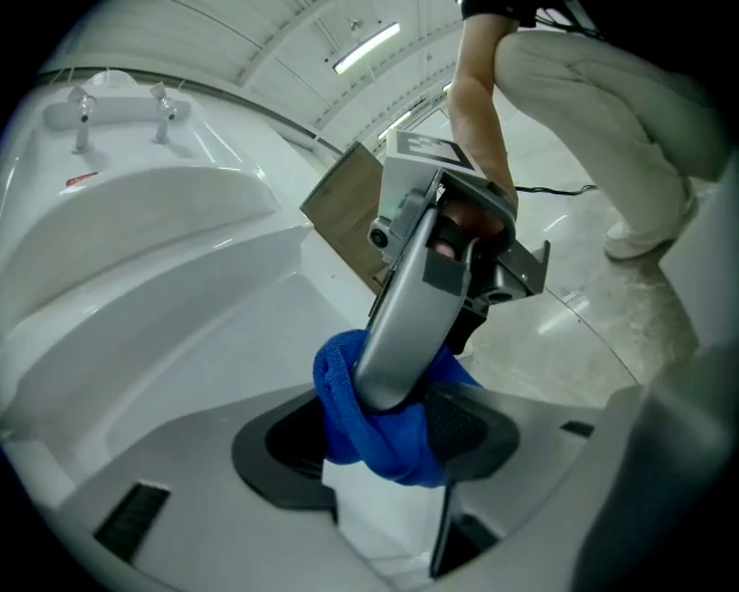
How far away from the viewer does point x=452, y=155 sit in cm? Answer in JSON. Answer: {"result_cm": 10.7}
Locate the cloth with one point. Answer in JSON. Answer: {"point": [346, 405]}
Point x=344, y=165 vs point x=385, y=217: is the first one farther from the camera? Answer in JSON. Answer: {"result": true}
